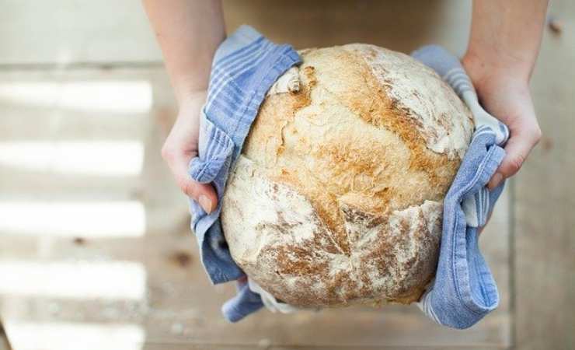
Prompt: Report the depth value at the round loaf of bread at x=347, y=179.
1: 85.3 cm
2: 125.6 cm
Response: 1

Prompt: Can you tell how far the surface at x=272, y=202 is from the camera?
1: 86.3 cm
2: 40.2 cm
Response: 1

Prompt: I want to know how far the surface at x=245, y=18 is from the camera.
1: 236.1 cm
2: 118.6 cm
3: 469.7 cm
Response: 2

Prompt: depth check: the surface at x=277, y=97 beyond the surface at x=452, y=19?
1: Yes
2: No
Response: 2

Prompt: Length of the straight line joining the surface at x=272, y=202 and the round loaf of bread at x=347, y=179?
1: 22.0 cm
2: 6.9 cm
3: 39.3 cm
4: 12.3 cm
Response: 2

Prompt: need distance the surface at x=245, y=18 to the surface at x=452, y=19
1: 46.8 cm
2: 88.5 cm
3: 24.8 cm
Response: 3

